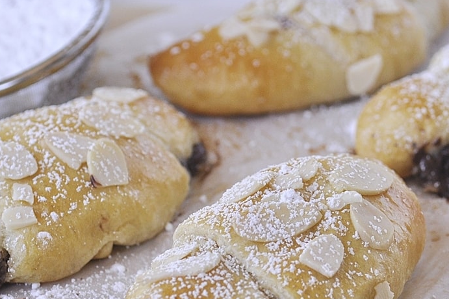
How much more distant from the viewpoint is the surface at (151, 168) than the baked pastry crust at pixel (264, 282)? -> 52 mm
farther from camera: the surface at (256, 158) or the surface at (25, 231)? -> the surface at (256, 158)
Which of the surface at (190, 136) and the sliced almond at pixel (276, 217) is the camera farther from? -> the surface at (190, 136)
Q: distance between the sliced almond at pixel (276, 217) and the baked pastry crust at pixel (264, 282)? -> 19 mm
